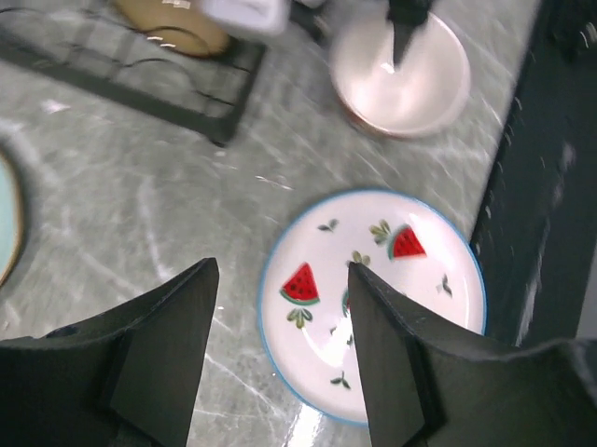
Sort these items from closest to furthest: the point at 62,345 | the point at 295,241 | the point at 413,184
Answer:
the point at 62,345 → the point at 295,241 → the point at 413,184

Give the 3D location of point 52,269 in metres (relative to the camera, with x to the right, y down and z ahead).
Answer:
(-0.218, 0.039, 0.322)

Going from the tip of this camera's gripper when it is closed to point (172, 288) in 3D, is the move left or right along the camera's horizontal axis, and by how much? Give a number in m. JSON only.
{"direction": "left", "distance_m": 0.032}

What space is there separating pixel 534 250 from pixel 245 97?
1.022ft

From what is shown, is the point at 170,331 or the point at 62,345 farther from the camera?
the point at 170,331

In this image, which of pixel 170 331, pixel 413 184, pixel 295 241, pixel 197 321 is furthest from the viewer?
pixel 413 184

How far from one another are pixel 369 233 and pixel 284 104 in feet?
0.490

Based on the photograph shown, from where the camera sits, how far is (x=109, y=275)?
1.067 feet

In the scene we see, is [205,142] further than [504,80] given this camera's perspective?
No

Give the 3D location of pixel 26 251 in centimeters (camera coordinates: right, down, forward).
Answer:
(-24.1, 2.3, 32.1)

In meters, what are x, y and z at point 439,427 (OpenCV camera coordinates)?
(0.024, 0.034, 0.061)

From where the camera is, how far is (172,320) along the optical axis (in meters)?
0.097

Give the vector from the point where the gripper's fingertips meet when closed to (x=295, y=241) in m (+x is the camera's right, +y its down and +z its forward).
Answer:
(0.004, -0.004, 0.179)

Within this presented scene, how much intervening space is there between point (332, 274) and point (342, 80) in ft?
0.600

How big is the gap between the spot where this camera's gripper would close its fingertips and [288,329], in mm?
189

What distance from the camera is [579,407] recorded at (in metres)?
0.033

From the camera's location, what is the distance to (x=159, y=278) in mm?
328

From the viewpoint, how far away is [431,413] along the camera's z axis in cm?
6.1

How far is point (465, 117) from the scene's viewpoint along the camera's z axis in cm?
36.9

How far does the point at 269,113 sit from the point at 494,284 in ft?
0.899

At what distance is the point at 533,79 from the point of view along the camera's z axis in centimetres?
37.9

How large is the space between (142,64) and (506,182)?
377 mm

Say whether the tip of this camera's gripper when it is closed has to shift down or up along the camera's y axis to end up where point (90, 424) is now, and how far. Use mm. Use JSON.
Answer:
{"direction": "down", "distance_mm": 18}

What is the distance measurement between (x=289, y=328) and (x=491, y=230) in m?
0.218

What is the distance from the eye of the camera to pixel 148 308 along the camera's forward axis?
0.092 m

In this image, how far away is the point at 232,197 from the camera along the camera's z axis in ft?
1.120
